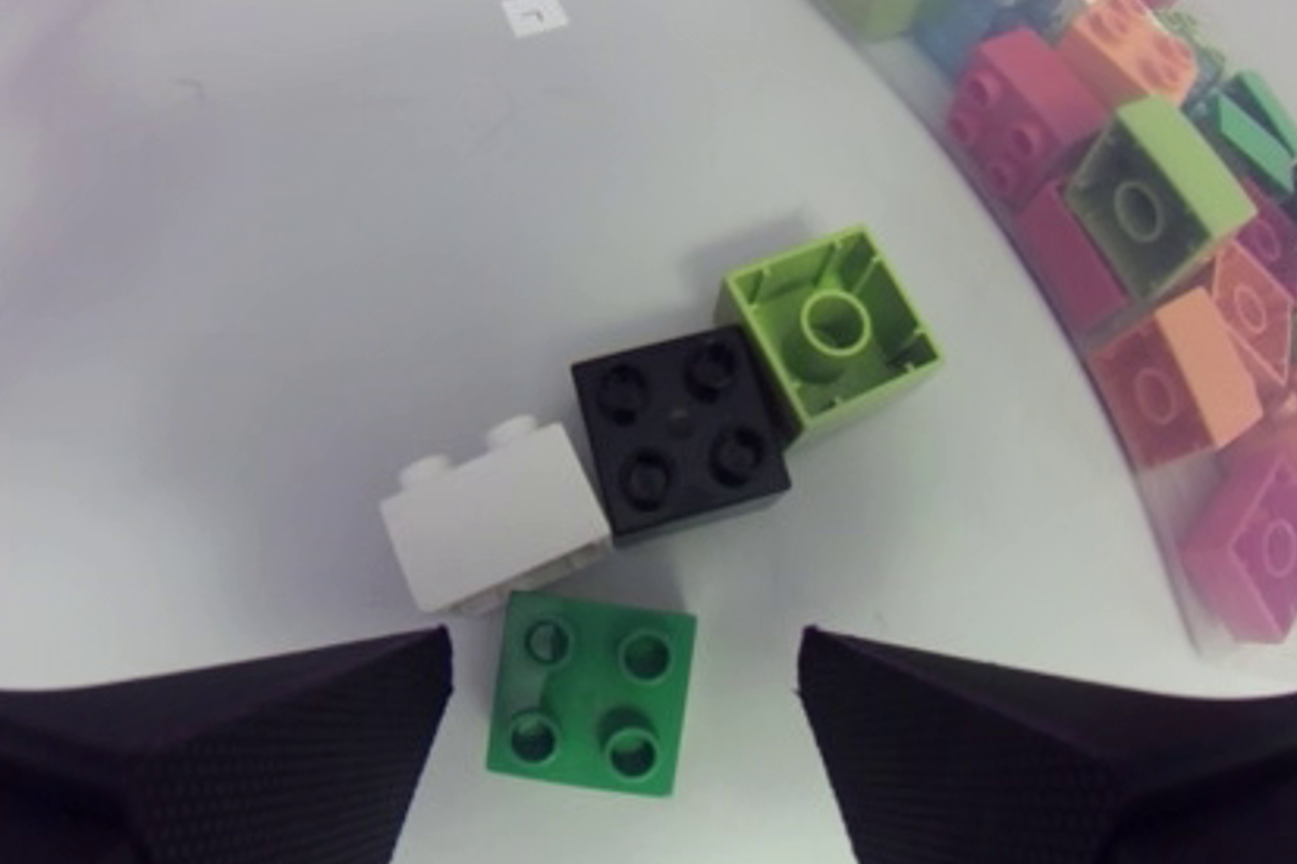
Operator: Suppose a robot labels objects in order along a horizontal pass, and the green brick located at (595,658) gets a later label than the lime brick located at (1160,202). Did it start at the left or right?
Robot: right
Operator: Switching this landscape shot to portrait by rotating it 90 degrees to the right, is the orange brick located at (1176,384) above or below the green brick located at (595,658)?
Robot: below
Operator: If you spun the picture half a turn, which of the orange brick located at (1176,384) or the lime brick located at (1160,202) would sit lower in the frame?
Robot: the lime brick
